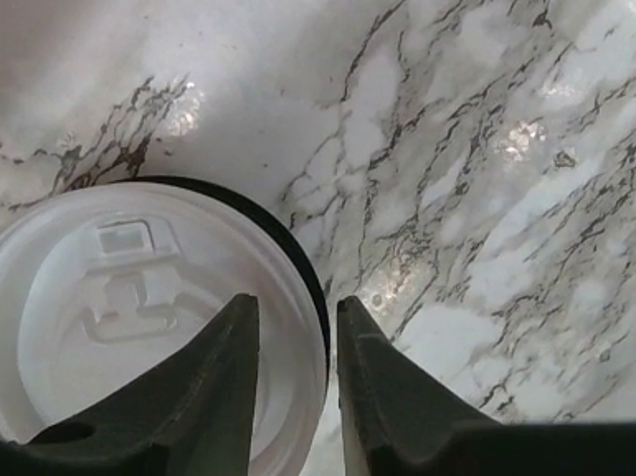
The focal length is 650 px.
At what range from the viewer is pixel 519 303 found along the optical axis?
211mm

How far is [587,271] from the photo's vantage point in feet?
0.689

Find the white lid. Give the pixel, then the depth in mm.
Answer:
(104, 328), 191 mm

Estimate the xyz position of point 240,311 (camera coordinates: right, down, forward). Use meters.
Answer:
(-0.015, 0.015, 0.129)

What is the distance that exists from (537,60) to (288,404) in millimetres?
124

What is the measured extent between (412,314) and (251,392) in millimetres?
94

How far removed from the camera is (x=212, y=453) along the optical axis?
0.278 ft

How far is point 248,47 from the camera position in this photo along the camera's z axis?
184 mm

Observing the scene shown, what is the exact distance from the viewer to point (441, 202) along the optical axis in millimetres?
200

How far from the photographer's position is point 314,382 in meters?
0.179

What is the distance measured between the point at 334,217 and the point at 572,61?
0.085 meters

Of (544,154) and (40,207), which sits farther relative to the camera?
(544,154)

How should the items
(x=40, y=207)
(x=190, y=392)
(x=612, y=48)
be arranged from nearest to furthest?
(x=190, y=392) < (x=40, y=207) < (x=612, y=48)

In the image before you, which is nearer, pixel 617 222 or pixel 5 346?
pixel 5 346

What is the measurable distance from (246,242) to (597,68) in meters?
0.117

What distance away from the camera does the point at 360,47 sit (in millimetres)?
186

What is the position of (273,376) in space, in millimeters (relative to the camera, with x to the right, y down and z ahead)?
(-13, 39, 184)

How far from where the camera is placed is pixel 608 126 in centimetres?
19.8
